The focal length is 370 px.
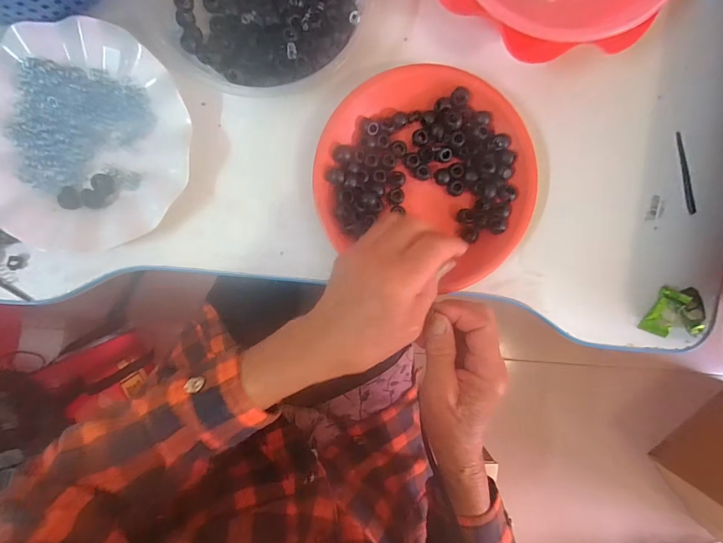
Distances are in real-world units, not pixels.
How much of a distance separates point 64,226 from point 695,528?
1.652 meters

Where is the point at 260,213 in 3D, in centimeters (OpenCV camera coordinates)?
(-9.5, -5.4, 34.4)

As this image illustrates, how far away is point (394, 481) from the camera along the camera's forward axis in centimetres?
38.9

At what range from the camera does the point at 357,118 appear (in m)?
0.327

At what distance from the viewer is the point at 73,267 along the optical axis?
0.331 meters

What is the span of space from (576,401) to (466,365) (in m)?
1.013

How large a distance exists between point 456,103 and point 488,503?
344 millimetres

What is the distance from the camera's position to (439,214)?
35.2 centimetres

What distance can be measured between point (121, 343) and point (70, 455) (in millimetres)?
724

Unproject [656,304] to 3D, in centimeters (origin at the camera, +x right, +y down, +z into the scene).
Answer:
(29.3, 3.2, 36.4)

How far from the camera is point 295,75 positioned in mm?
307

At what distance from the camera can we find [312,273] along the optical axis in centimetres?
34.4

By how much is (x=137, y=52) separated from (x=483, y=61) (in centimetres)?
30.4

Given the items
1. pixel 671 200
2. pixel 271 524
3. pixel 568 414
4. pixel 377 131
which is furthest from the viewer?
pixel 568 414

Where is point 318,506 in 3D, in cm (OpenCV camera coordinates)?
(-3.2, 17.8, 27.8)

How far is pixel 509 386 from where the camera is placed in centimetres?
117.8

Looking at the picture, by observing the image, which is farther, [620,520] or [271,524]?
[620,520]

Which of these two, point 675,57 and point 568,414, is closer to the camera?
point 675,57

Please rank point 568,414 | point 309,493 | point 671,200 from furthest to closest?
point 568,414, point 671,200, point 309,493

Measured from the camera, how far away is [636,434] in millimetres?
1042

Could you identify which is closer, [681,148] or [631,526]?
[681,148]

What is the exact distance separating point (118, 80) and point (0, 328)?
2.494ft

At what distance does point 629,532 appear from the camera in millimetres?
1123
